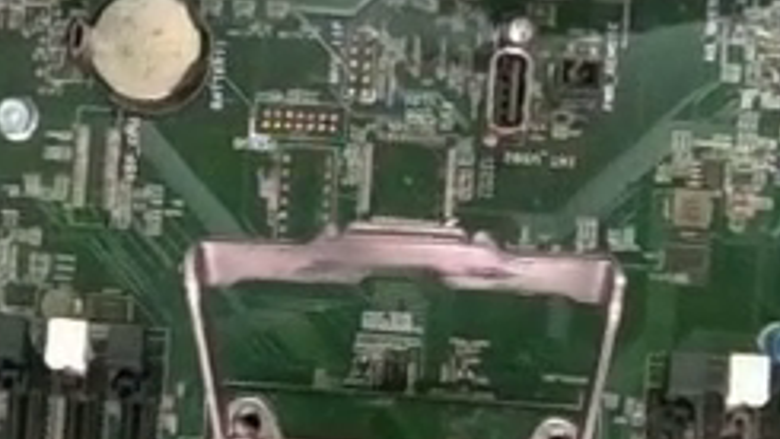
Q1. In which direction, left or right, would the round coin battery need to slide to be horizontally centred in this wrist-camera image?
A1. Right

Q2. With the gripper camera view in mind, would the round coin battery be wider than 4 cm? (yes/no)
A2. No

